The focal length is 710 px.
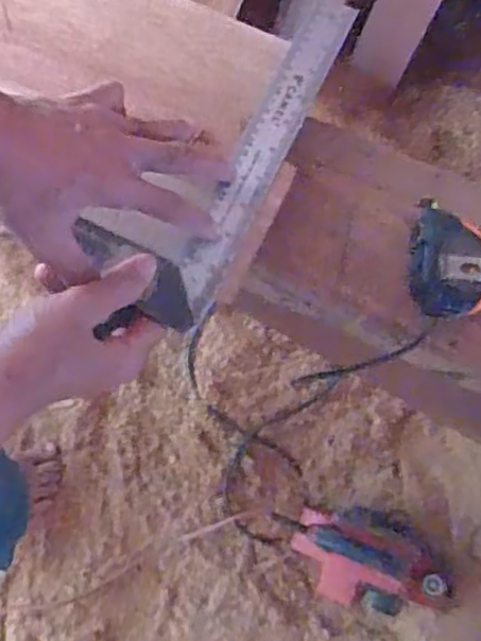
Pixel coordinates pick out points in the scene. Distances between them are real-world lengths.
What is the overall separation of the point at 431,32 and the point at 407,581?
3.042ft

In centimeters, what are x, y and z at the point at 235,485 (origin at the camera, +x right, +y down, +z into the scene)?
(-1.1, 27.8, 122.6)

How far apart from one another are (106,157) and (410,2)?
101.6 cm

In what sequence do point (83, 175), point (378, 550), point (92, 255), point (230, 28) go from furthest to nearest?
point (378, 550) > point (230, 28) > point (92, 255) > point (83, 175)

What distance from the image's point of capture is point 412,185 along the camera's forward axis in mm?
578

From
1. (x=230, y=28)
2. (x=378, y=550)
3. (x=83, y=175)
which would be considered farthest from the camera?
(x=378, y=550)

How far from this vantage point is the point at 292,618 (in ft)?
3.918

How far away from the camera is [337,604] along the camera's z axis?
3.904 feet

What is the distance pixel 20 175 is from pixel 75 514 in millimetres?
904

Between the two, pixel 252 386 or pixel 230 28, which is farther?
pixel 252 386

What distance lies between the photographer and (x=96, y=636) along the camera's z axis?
1.154 meters

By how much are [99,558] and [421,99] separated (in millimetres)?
975

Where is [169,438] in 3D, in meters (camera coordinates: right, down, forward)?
(-0.123, 0.201, 1.224)

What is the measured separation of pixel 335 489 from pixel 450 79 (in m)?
0.757

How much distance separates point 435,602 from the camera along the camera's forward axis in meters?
1.124

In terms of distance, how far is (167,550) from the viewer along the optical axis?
120.1 cm

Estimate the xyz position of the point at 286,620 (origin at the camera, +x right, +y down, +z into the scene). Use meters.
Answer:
(0.071, 0.482, 1.193)

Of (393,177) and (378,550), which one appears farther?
(378,550)

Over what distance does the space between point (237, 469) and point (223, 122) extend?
2.619 feet

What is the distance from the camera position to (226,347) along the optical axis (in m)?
1.212

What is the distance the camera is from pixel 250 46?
563 millimetres

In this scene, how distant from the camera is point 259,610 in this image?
47.01 inches

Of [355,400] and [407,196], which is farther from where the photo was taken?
[355,400]
